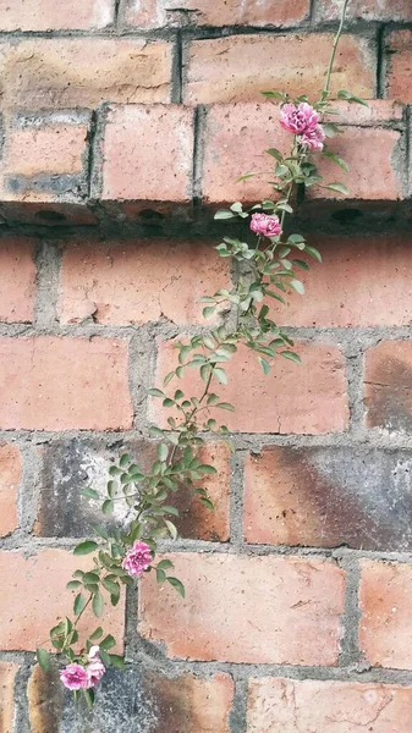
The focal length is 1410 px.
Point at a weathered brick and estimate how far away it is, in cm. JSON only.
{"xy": [135, 703], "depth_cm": 164.0}
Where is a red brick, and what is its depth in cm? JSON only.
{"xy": [247, 610], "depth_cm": 164.4}
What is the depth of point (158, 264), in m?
1.729
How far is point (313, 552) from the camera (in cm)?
165.3
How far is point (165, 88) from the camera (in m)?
1.751
